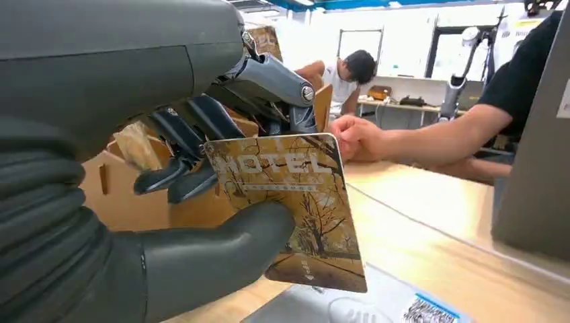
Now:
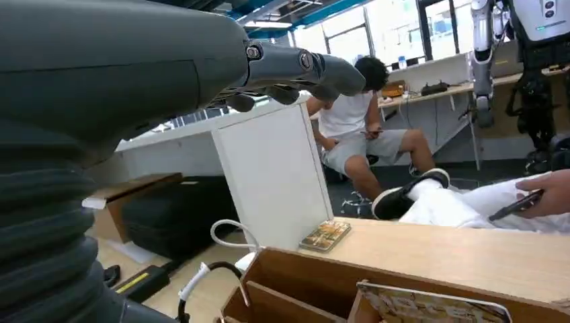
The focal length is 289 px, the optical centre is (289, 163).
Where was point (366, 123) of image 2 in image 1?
[343, 110]
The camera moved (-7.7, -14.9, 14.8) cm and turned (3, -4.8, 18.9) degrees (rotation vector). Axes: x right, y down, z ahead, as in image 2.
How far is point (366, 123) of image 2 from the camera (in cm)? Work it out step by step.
Match in image 1: (343, 110)
Lens distortion: small
Without the rotation = (343, 110) rotated by (-3, 4.8, -18.9) degrees = (349, 106)
Parallax in x = 349 - 366 = -17 px
Pixels from centre = 349 - 289 = 60 px
Depth = (focal length * move right - pixels from centre * move ahead) / parallax = (289 * (-7.7) - 60 * 14.8) / (-17) = (-2225.3 - 888) / (-17) = -3113.3 / (-17) = 183.1 cm
